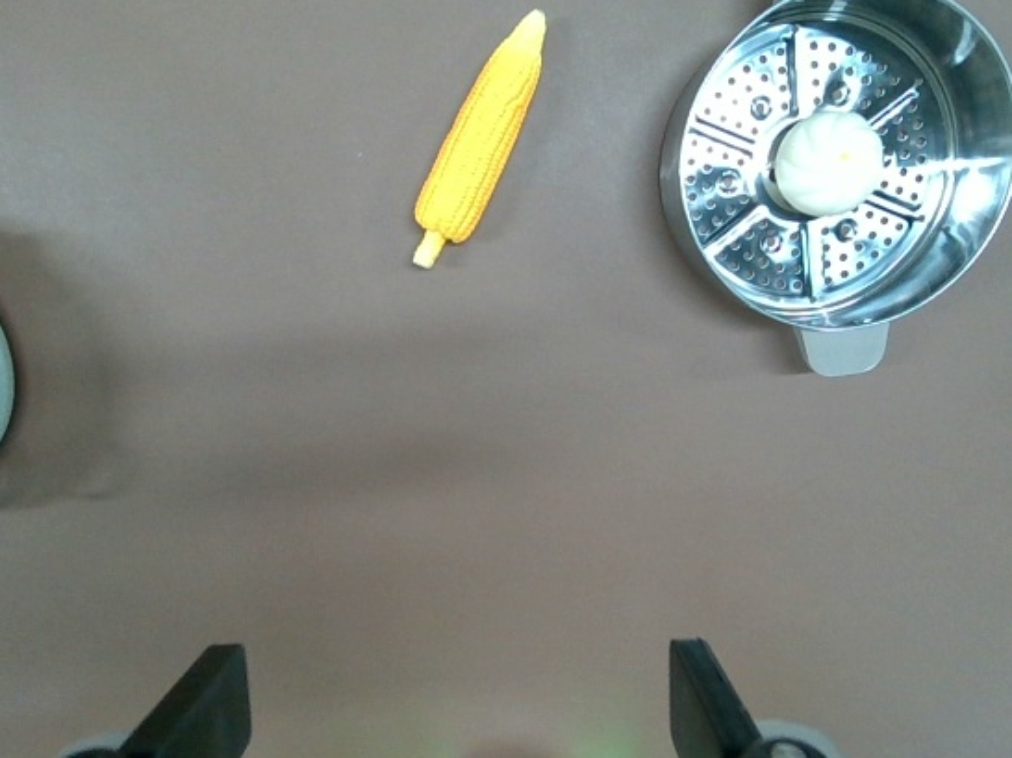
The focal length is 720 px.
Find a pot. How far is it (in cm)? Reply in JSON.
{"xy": [968, 56], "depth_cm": 50.8}
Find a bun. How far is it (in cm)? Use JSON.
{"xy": [823, 156], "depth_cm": 52.8}
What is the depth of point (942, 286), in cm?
52.0
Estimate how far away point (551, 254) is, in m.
0.597
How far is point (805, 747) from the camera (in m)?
0.105
